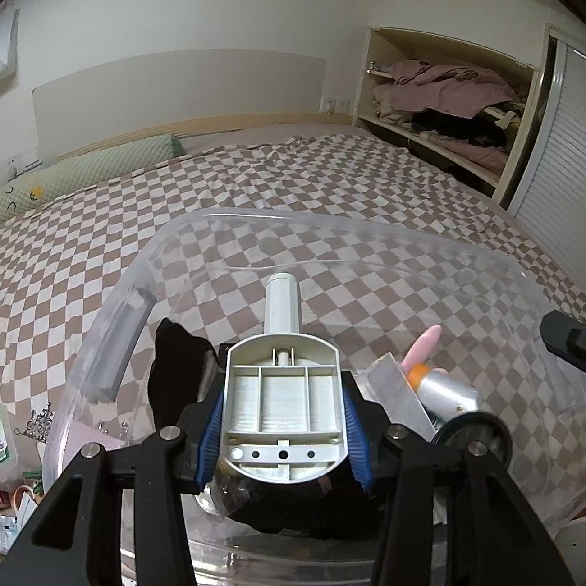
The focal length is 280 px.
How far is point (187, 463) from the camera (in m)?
0.07
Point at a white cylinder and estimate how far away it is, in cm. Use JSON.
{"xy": [282, 318], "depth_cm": 13.4}
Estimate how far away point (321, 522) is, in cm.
18.6
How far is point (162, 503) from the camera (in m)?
0.05
